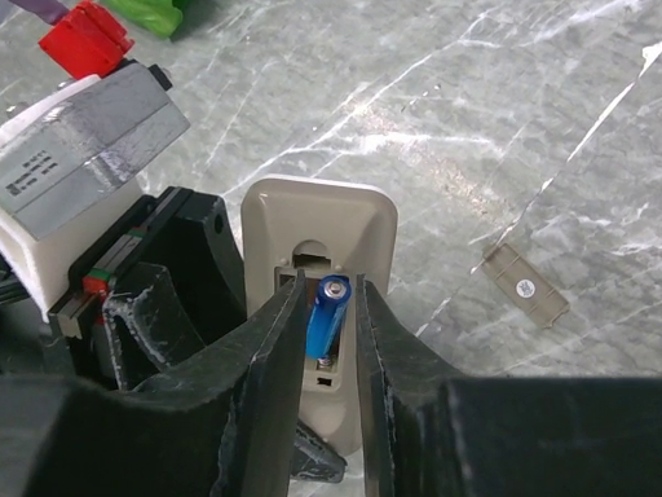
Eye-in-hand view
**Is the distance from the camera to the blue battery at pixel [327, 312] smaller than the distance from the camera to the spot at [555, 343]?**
yes

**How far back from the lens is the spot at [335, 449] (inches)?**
8.4in

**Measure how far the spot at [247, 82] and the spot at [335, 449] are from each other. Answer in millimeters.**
296mm

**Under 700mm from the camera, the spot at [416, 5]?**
yes

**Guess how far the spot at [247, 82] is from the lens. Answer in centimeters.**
40.4cm

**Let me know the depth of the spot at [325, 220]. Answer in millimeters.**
155mm

